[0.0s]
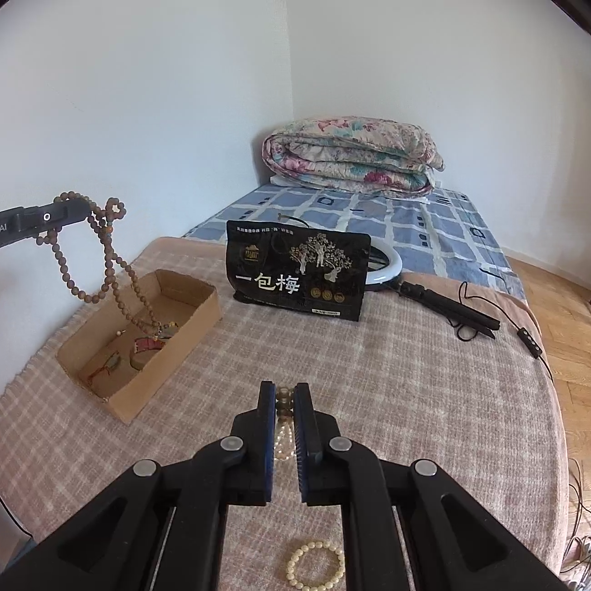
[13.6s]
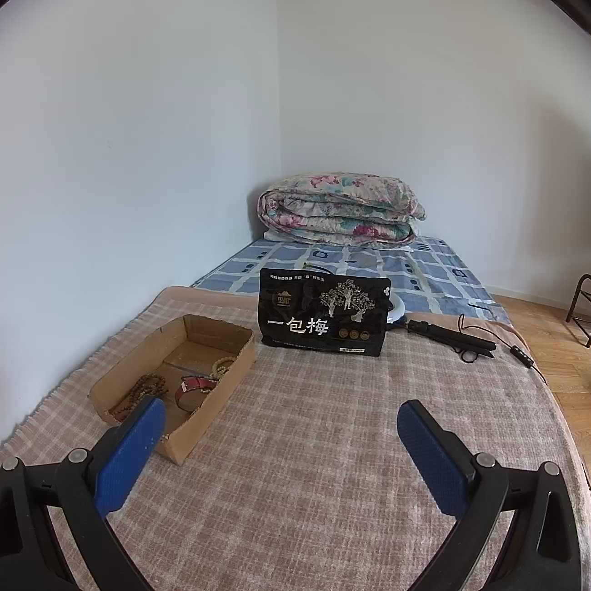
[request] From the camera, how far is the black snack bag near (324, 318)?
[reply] The distance between the lens and the black snack bag near (324, 318) is 50.5 cm.
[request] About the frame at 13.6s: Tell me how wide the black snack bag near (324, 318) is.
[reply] The black snack bag near (324, 318) has a width of 14.7 cm.
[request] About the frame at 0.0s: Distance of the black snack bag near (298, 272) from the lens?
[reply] The distance between the camera and the black snack bag near (298, 272) comes out to 45.2 cm.
